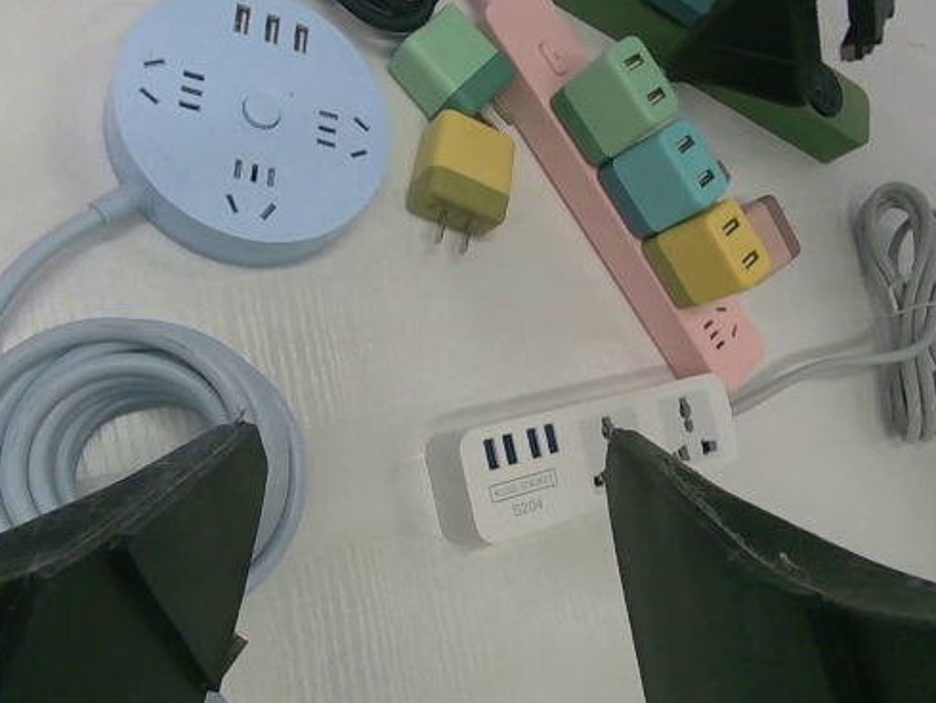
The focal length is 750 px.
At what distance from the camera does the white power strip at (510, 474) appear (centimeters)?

31.1 centimeters

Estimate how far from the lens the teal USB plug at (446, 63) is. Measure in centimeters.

33.7 centimeters

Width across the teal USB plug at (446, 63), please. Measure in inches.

1.7 inches

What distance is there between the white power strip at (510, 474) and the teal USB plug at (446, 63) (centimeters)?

18.5 centimeters

